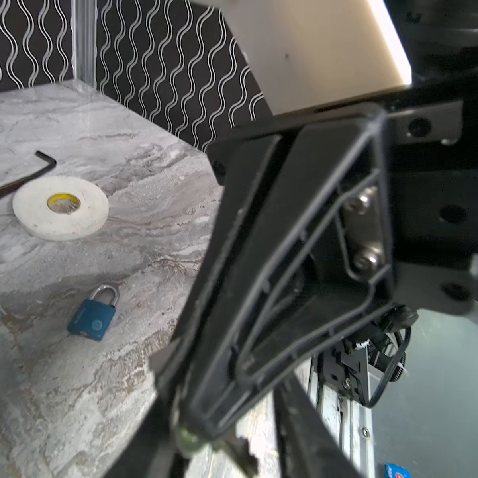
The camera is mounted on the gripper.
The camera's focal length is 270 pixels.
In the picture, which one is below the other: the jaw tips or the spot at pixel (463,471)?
The spot at pixel (463,471) appears below the jaw tips in the picture.
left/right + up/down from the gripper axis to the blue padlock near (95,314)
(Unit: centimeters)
Move 15.2 centimeters left and 13.2 centimeters down.
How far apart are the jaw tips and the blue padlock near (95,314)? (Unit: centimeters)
About 26.1 centimeters straight-line.
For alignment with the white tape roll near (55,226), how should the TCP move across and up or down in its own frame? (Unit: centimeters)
Move 23.7 centimeters left and 7.8 centimeters down.
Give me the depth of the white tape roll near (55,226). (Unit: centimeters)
It's about 36.2 centimeters away.
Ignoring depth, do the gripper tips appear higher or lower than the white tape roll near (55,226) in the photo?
In the photo, the gripper tips appear lower than the white tape roll near (55,226).
